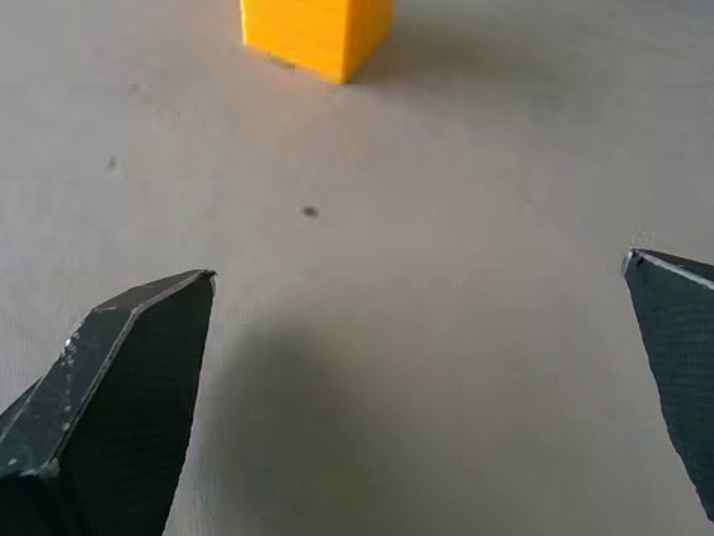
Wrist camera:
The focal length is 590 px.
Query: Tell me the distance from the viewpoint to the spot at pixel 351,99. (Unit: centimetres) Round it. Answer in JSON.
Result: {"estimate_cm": 15}
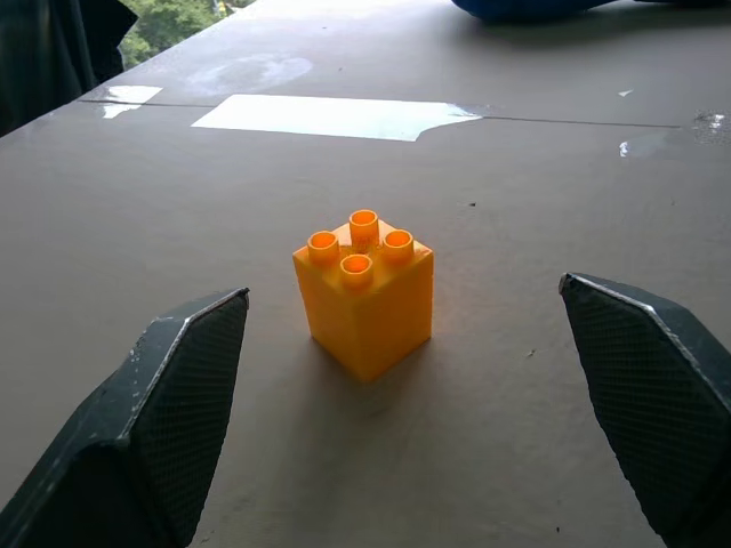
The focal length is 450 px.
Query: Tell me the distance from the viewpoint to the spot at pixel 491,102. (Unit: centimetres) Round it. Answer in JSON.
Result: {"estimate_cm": 33}
